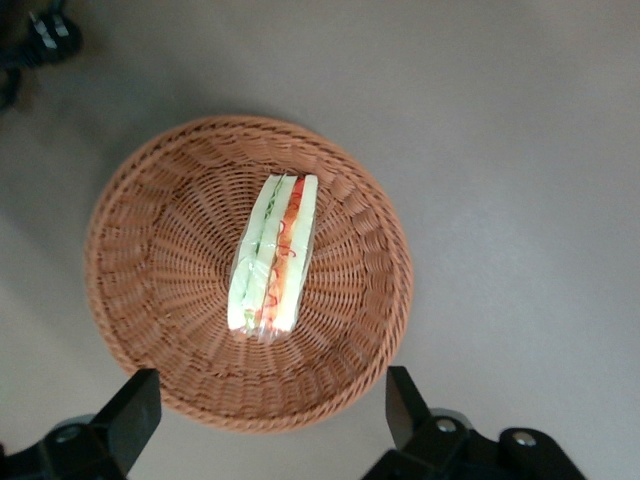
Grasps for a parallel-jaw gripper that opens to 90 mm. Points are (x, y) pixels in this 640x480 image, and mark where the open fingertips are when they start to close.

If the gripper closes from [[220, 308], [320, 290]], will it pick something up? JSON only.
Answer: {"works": true}

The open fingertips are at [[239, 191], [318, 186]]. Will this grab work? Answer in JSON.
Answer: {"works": false, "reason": "slips"}

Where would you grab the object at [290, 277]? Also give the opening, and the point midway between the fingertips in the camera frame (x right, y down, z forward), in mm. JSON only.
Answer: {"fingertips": [[215, 277], [318, 286]], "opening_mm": 76, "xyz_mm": [-42, 27, 287]}

